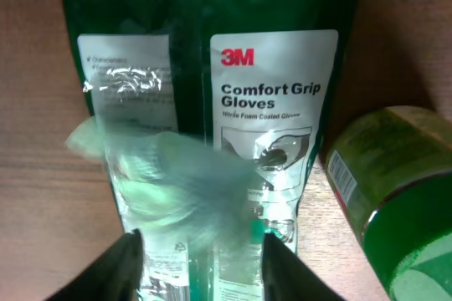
[request] Where does the barcode at [342, 178] sit, left or right, with respect to the gripper?
Options: right | left
[reply] right
[request] Tell me how much farther the gripper must advance to line up with the barcode at [342, 178].
Options: 2.8 cm | 4.5 cm
[reply] 4.5 cm
